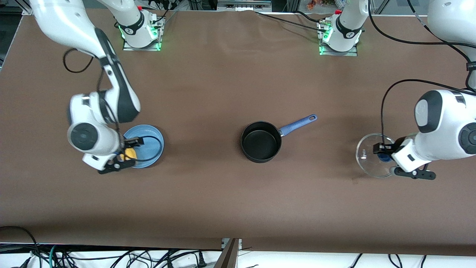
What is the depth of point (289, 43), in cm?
126.5
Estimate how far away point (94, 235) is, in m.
0.972
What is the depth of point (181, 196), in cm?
101.9
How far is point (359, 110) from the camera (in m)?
1.147
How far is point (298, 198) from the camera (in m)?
1.017
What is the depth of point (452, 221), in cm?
99.4
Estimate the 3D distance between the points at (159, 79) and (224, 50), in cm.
35.5
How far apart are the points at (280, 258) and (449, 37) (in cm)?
88.1
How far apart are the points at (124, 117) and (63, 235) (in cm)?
66.2
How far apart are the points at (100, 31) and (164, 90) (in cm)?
55.0
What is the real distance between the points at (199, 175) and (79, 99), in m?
0.548
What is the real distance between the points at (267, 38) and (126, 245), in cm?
114.3
